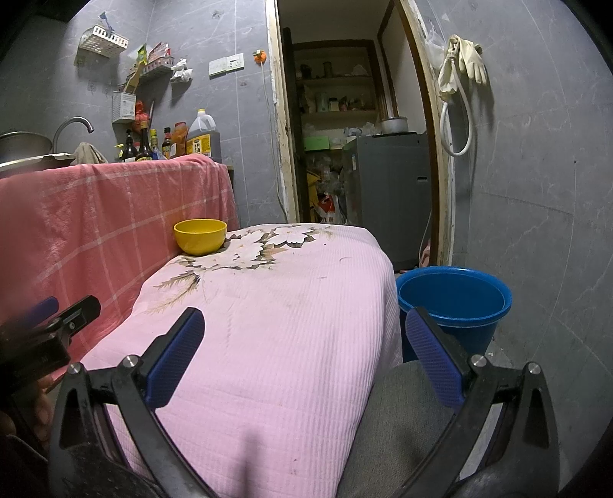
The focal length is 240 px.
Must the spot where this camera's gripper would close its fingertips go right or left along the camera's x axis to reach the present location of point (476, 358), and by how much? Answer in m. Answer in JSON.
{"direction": "right", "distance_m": 0.064}

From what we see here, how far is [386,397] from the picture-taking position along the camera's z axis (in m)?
0.175

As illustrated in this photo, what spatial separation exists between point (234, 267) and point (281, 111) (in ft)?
2.479

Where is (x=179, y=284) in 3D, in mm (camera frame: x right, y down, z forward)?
(-211, 70, 365)

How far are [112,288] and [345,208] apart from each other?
67.75 inches

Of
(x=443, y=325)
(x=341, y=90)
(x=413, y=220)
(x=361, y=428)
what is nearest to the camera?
(x=361, y=428)

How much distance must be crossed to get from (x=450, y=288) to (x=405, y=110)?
5.401 ft

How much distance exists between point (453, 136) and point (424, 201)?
52.2 cm

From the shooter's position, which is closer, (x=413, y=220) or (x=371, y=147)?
(x=371, y=147)

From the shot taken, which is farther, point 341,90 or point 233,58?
point 341,90

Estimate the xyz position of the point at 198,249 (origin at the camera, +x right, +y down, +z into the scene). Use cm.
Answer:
(-24.2, 1.4, 51.8)

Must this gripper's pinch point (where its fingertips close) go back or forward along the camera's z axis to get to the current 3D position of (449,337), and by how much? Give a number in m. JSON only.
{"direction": "back", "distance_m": 0.052}

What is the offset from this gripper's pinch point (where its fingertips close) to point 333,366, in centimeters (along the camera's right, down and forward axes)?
(2.9, 7.9, 7.0)

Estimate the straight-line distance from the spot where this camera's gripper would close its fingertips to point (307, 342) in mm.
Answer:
120

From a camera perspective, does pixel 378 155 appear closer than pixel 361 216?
Yes

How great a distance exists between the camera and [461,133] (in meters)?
0.785

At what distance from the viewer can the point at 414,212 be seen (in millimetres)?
1294

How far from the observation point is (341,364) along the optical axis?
20.2cm

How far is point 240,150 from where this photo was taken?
36.51 inches

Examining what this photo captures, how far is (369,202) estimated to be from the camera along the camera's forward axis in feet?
4.262

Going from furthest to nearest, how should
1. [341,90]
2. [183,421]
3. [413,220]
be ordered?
[341,90] → [413,220] → [183,421]

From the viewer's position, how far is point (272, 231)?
58.5cm

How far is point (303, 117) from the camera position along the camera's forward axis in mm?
2017

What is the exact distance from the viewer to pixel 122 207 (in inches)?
13.89

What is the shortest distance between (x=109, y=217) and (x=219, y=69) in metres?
0.901

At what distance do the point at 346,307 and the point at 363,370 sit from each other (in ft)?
0.302

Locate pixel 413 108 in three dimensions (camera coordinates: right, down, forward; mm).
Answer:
(817, -983, 1368)
